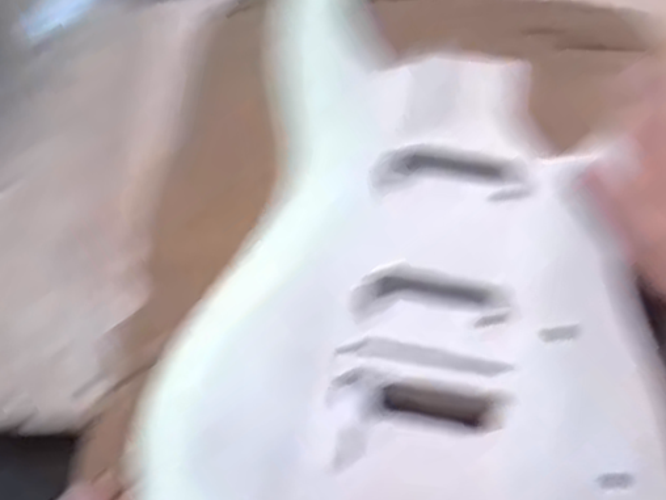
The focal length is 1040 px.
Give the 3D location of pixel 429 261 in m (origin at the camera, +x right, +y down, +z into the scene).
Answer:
(0.059, 0.007, 0.632)

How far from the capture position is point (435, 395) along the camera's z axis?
0.600 m

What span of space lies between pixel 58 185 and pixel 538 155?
1.192ft

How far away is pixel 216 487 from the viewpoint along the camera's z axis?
576 mm

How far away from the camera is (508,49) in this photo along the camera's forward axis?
72.7cm

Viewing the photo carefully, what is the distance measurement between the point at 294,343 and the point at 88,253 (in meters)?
0.246

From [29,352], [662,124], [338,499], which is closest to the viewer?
[338,499]

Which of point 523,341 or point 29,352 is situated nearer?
point 523,341

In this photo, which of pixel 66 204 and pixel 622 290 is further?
pixel 66 204

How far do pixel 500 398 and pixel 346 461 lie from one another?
3.76 inches

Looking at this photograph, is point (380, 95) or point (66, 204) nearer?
point (380, 95)

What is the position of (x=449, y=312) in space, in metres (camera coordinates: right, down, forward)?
(0.069, 0.038, 0.620)

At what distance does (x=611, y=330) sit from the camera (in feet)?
1.975

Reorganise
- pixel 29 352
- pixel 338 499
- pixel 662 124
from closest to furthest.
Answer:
pixel 338 499 < pixel 662 124 < pixel 29 352

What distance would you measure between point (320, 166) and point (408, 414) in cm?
16.3

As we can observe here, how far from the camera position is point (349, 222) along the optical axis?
637 millimetres

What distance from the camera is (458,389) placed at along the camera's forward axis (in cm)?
60.2

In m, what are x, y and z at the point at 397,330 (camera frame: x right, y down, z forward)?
(0.038, 0.047, 0.615)

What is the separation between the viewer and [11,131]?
793 millimetres

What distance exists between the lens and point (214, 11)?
756 mm

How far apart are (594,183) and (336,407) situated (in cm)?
21.2

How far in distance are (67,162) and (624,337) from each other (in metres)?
0.433

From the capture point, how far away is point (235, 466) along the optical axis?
580 millimetres
